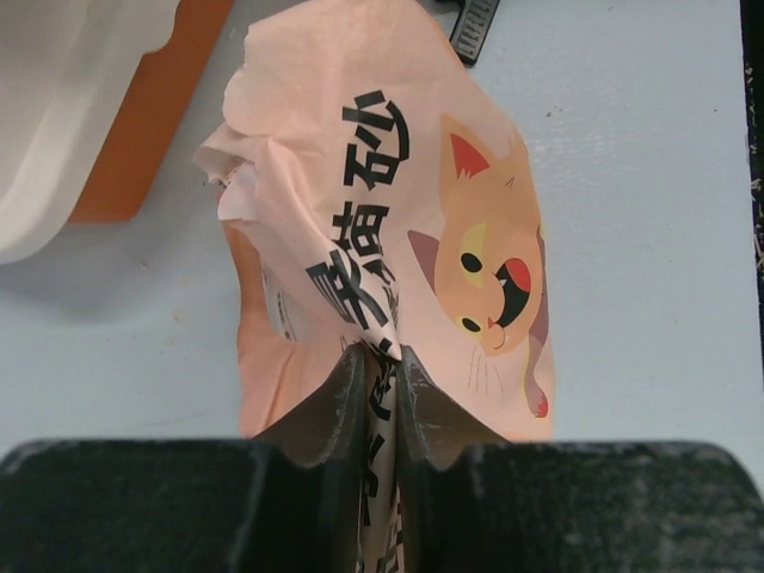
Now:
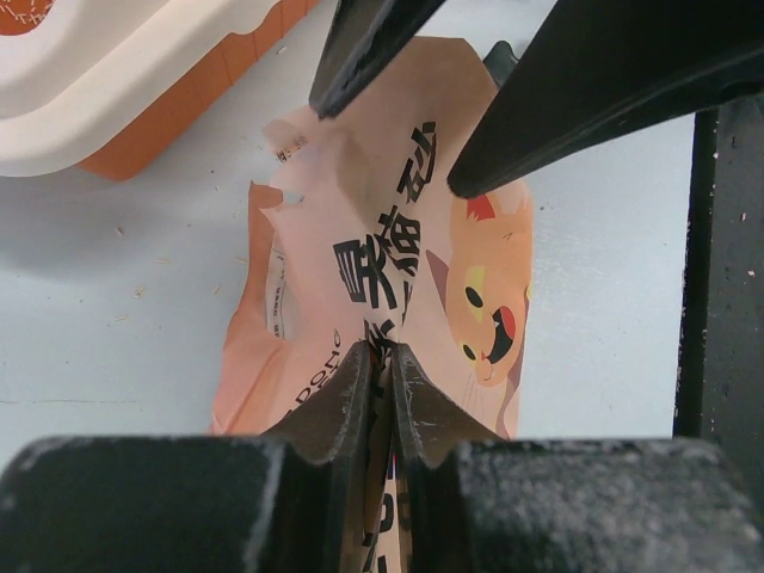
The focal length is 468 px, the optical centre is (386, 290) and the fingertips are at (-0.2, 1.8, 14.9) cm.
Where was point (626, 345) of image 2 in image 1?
[683, 246]
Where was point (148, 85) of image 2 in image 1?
[89, 137]
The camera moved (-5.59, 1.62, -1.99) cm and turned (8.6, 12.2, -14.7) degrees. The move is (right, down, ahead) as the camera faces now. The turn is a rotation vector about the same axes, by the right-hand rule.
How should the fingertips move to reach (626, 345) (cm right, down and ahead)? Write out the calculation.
Match in image 1: (683, 246)
Lens distortion: small
Without the rotation = (683, 246) rotated by (-8.6, -12.2, 14.7) degrees = (553, 374)
Shift in x = 553 − 626 = -73 px
Pixels from centre = 553 − 386 = 167 px
Depth = (focal length × move right − pixels from centre × move ahead) ÷ shift = (468 × (-5.59) − 167 × (-1.99)) ÷ (-73) = (-2616.12 − (-332.33)) ÷ (-73) = -2283.79 ÷ (-73) = 31.3 cm
Right of the camera ≈ 16.2 cm
Down from the camera ≈ 3.7 cm
From the fingertips = (right, down, depth) − fingertips = (16.2, 3.7, 31.3) − (-0.2, 1.8, 14.9) = (16.4, 1.9, 16.4) cm
Is that point where the fingertips would close? no
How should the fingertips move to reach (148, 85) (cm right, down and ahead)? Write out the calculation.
Match in image 1: (89, 137)
Lens distortion: small
Without the rotation = (89, 137) rotated by (-8.6, -12.2, 14.7) degrees = (-3, 102)
Shift in x = -3 − 148 = -151 px
Pixels from centre = -3 − 386 = -389 px
Depth = (focal length × move right − pixels from centre × move ahead) ÷ shift = (468 × (-5.59) − (-389) × (-1.99)) ÷ (-151) = (-2616.12 − 774.11) ÷ (-151) = -3390.23 ÷ (-151) = 22.5 cm
Right of the camera ≈ -11.6 cm
Down from the camera ≈ -10.0 cm
From the fingertips = (right, down, depth) − fingertips = (-11.6, -10.0, 22.5) − (-0.2, 1.8, 14.9) = (-11.4, -11.8, 7.6) cm
Is that point where the fingertips would close? no
